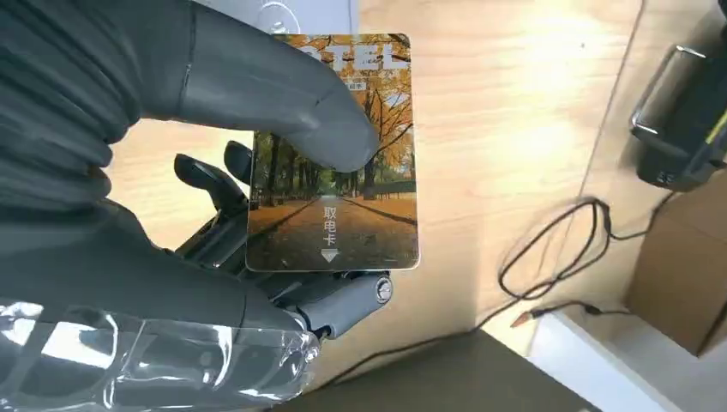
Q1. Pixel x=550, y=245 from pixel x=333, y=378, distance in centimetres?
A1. The Euclidean distance from pixel x=550, y=245 to pixel x=333, y=378 measures 32.8 cm.

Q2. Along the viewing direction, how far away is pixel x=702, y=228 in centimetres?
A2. In camera coordinates, pixel x=702, y=228 has a depth of 53.3 cm.

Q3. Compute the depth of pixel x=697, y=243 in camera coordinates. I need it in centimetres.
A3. The camera depth at pixel x=697, y=243 is 54.4 cm.

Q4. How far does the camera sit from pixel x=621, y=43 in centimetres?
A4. The distance from the camera to pixel x=621, y=43 is 36.7 cm.

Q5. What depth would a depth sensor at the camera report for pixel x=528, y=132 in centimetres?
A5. The camera sees pixel x=528, y=132 at a depth of 37.4 cm.

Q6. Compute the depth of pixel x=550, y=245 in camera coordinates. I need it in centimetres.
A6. From where the picture was taken, pixel x=550, y=245 is about 49.3 cm away.

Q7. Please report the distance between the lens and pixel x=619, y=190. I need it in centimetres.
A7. Pixel x=619, y=190 is at a depth of 50.2 cm.

